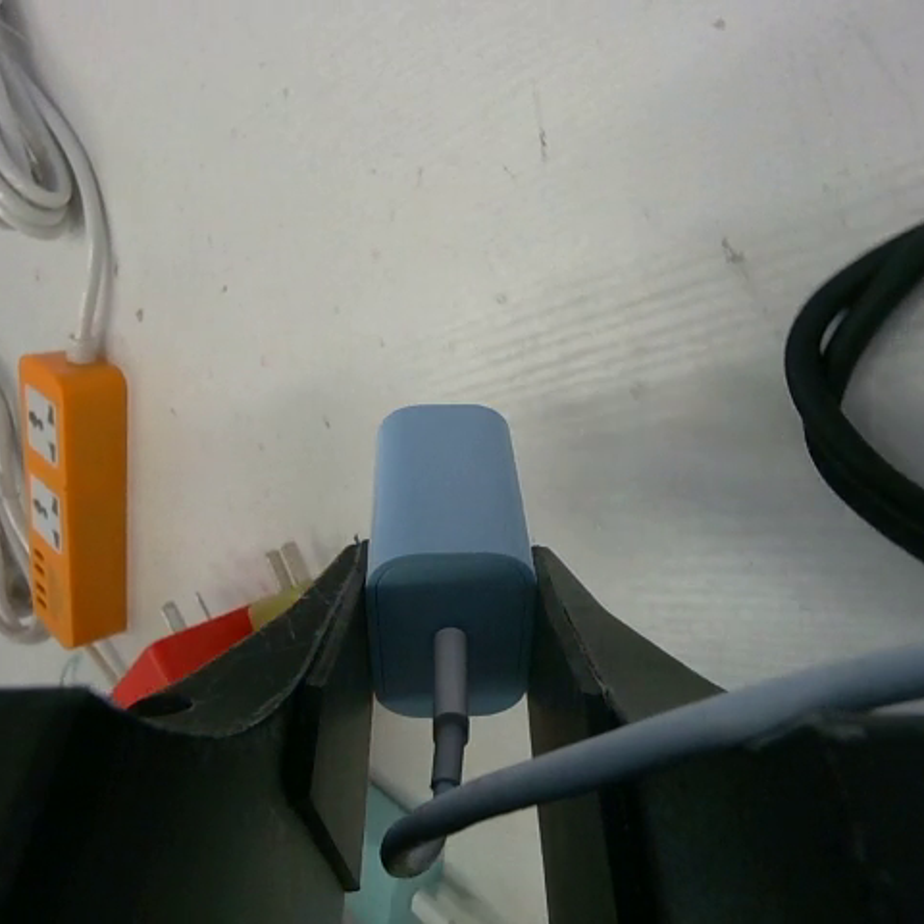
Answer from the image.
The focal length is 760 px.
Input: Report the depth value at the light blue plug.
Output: ~12.4 cm
